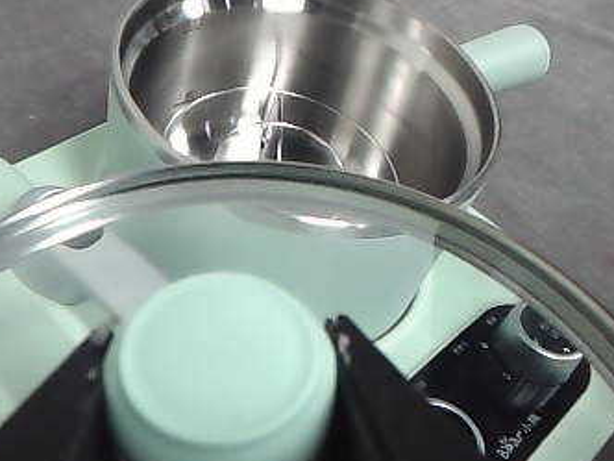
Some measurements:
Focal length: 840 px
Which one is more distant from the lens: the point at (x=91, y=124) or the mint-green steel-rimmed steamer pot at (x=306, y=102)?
the point at (x=91, y=124)

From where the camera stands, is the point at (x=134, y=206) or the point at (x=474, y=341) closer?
the point at (x=134, y=206)

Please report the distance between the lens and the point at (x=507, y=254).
approx. 178mm

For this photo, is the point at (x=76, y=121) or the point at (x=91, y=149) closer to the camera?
the point at (x=91, y=149)

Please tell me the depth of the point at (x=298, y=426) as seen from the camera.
approx. 103mm

